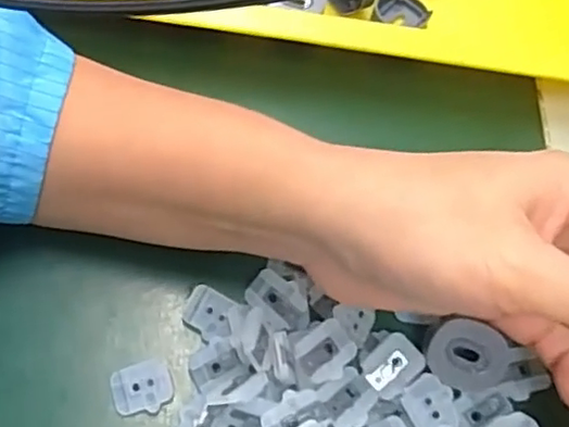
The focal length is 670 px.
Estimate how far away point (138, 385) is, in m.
0.240
